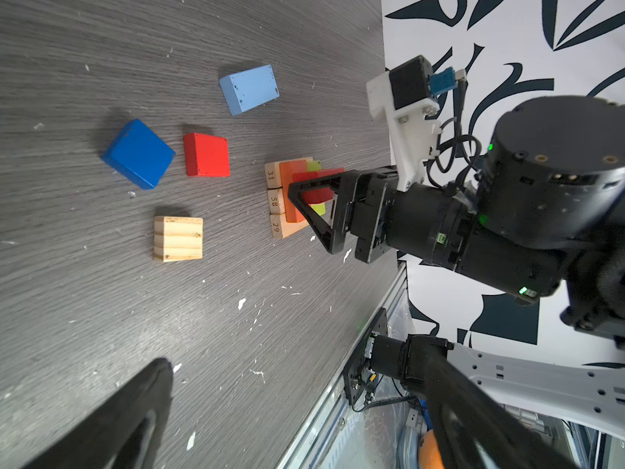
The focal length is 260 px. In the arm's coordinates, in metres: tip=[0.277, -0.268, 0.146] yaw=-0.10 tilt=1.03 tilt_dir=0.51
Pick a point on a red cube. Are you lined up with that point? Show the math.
Red cube: pixel (206, 149)
Spot straight below the gripper: (130, 313)
Offset right in the image ≈ 0.042 m
Offset up in the image ≈ 0.109 m
Image right, in the arm's axes = (cos(yaw), sin(yaw)) = (cos(-0.10), sin(-0.10)) = (0.995, -0.100)
Image up, in the arm's axes = (-sin(yaw), cos(yaw)) = (0.100, 0.995)
Move = offset right * image right + offset up * image up = 0.042 * (0.995, -0.100) + 0.109 * (0.100, 0.995) = (0.053, 0.104) m
Goal = tip + move = (0.277, -0.268) + (0.053, 0.104) = (0.330, -0.164) m
Length of the move = sqrt(0.053^2 + 0.104^2) = 0.117 m
Lined up (within 0.02 m)? 0.117 >= 0.02, so no
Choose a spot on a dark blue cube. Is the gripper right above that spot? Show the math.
Dark blue cube: pixel (139, 153)
Spot straight below the gripper: (130, 313)
Offset right in the image ≈ -0.004 m
Offset up in the image ≈ 0.094 m
Image right, in the arm's axes = (cos(yaw), sin(yaw)) = (cos(-0.10), sin(-0.10)) = (0.995, -0.100)
Image up, in the arm's axes = (-sin(yaw), cos(yaw)) = (0.100, 0.995)
Move = offset right * image right + offset up * image up = -0.004 * (0.995, -0.100) + 0.094 * (0.100, 0.995) = (0.005, 0.094) m
Goal = tip + move = (0.277, -0.268) + (0.005, 0.094) = (0.282, -0.174) m
Length of the move = sqrt(0.005^2 + 0.094^2) = 0.094 m
Lined up (within 0.02 m)? 0.094 >= 0.02, so no
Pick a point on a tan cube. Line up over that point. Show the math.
Tan cube: pixel (178, 231)
Spot straight below the gripper: (130, 313)
Offset right in the image ≈ 0.023 m
Offset up in the image ≈ 0.050 m
Image right, in the arm's axes = (cos(yaw), sin(yaw)) = (cos(-0.10), sin(-0.10)) = (0.995, -0.100)
Image up, in the arm's axes = (-sin(yaw), cos(yaw)) = (0.100, 0.995)
Move = offset right * image right + offset up * image up = 0.023 * (0.995, -0.100) + 0.050 * (0.100, 0.995) = (0.028, 0.047) m
Goal = tip + move = (0.277, -0.268) + (0.028, 0.047) = (0.305, -0.221) m
Length of the move = sqrt(0.028^2 + 0.047^2) = 0.055 m
Already lined up (within 0.02 m)? 0.055 >= 0.02, so no
